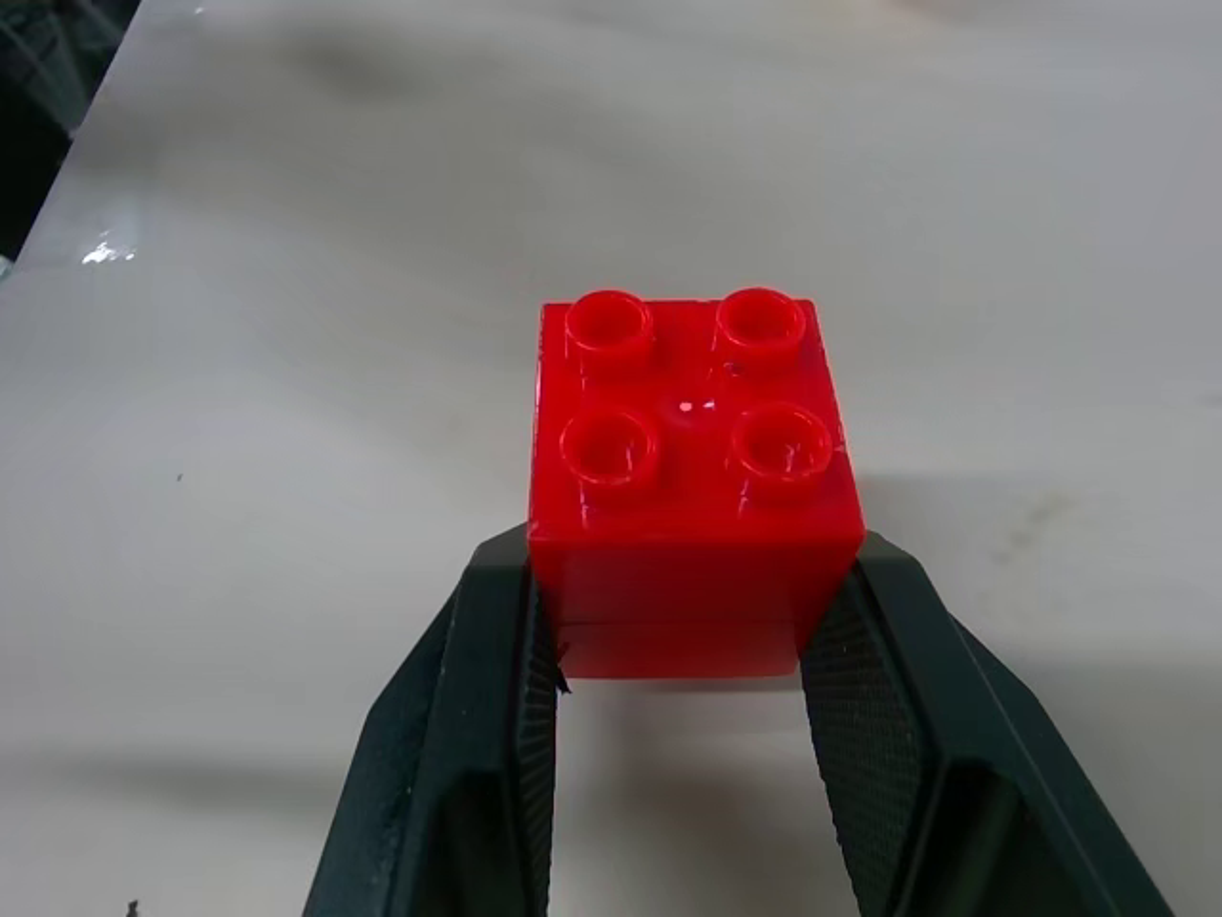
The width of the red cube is 0.031 meters.
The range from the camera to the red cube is 0.071 meters.
